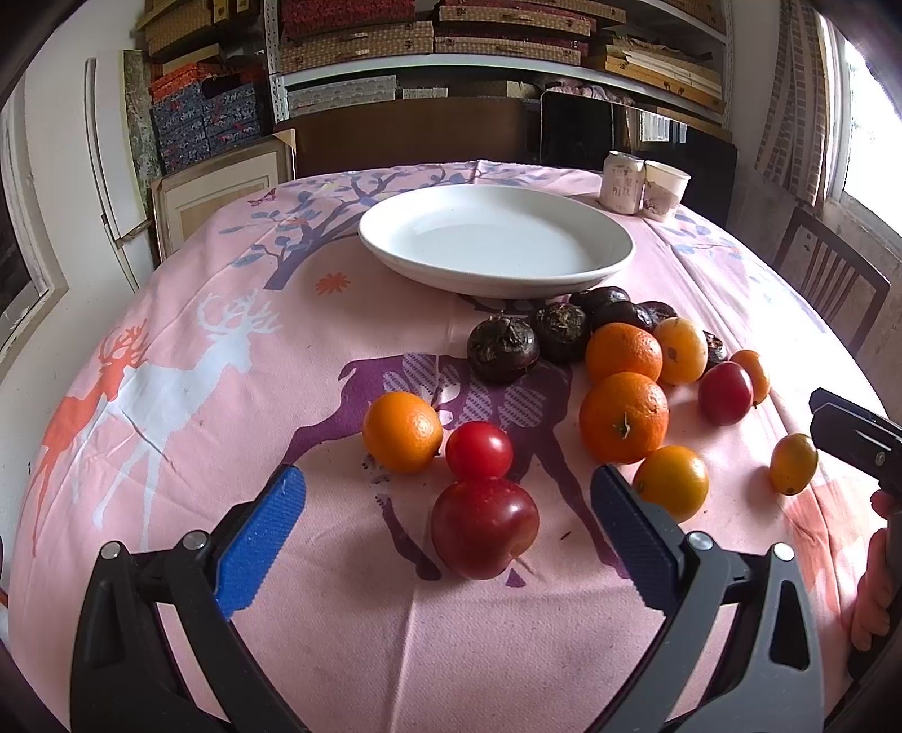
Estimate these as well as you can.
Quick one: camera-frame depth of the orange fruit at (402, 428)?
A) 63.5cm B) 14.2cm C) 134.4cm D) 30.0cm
B) 14.2cm
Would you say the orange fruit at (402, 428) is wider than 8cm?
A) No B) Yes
A) No
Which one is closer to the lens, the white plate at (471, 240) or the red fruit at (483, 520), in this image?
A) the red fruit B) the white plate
A) the red fruit
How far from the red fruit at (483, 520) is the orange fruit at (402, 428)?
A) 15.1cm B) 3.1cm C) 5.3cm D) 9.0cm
C) 5.3cm
